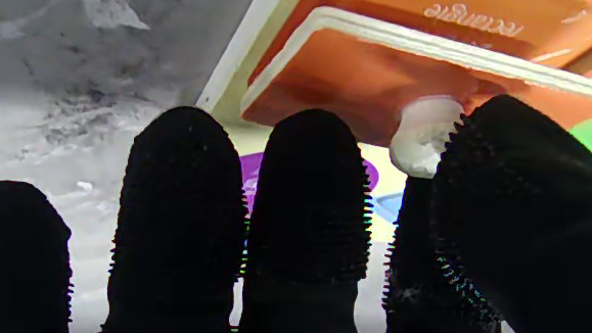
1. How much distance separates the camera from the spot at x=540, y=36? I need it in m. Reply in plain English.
Along the camera's viewing axis, the spot at x=540, y=36 is 0.097m out.
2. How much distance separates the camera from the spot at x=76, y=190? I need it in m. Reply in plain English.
Along the camera's viewing axis, the spot at x=76, y=190 is 0.135m out.
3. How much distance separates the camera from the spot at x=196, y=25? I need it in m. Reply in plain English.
Along the camera's viewing axis, the spot at x=196, y=25 is 0.088m out.
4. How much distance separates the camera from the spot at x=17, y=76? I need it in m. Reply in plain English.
Along the camera's viewing axis, the spot at x=17, y=76 is 0.092m out.
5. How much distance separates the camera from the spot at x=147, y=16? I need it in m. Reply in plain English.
Along the camera's viewing axis, the spot at x=147, y=16 is 0.084m out.
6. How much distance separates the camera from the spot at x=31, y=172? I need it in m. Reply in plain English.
Along the camera's viewing axis, the spot at x=31, y=172 is 0.124m out.
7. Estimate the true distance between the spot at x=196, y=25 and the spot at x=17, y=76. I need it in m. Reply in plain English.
The distance separating the spot at x=196, y=25 and the spot at x=17, y=76 is roughly 0.032m.
